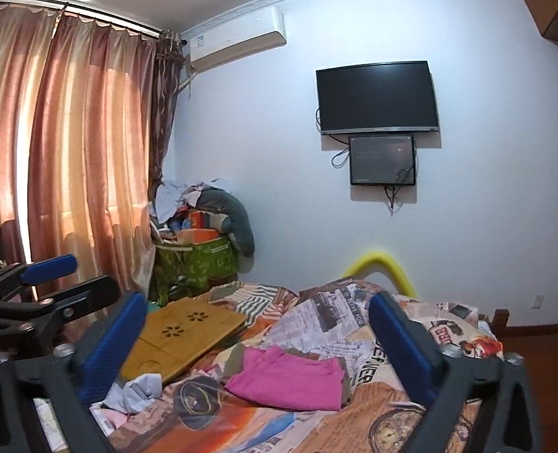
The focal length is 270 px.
Looking at this photo, what's the depth of the spot at x=371, y=253 in metres? No need to be exact.

1.6 m

The spot at x=404, y=246 to the spot at x=424, y=101, how far in metres? No need to be exact.

0.9 m

Depth estimate for the spot at x=404, y=246, please. (in metres) No need to be exact.

1.5 m

How far does the camera sit from the spot at x=173, y=61 in metres? No need to be exact.

2.0 m

Find the depth of the spot at x=182, y=220. (in metres) No need to be exact.

1.8 m

Any idea how far the spot at x=317, y=129 is from the spot at x=371, y=253 in metres? No need to be exact.

0.9 m

How far is the spot at x=173, y=61 away from the spot at x=461, y=80 in metres? No need to be exact.

2.3 m

From the camera's viewpoint, is the spot at x=317, y=129 closer in than the spot at x=424, y=101?

no

